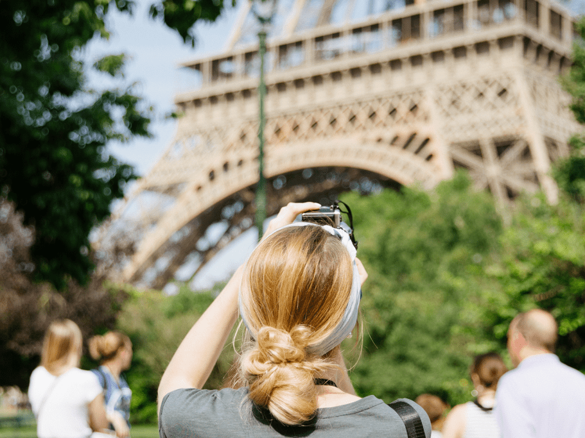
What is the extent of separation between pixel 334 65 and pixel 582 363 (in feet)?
65.9

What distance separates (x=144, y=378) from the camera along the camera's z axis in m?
23.3

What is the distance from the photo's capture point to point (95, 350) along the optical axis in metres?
4.80

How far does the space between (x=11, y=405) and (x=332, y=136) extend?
111ft

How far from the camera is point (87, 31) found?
6.65 metres

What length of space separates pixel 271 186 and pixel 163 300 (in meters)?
7.03

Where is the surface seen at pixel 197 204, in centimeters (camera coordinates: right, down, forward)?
(-391, -61, 2648)

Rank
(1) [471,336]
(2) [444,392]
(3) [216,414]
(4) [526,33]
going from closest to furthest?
(3) [216,414] < (1) [471,336] < (2) [444,392] < (4) [526,33]

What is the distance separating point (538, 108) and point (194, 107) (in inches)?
608

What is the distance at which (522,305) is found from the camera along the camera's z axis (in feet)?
29.5

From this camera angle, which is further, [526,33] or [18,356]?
[526,33]

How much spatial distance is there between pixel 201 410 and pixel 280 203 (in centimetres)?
2678

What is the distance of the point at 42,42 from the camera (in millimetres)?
7609

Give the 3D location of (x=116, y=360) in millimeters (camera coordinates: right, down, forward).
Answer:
(-1281, 1029, 4699)

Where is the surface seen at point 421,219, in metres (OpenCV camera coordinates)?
(4.00, 0.00, 19.78)

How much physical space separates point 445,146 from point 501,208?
15.9 feet

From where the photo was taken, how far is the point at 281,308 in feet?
4.56

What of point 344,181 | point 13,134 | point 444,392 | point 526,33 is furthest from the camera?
point 344,181

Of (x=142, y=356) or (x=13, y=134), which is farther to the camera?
(x=142, y=356)

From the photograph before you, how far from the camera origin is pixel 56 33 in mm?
6653

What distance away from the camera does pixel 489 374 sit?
13.0 feet

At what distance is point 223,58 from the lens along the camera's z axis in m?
30.6
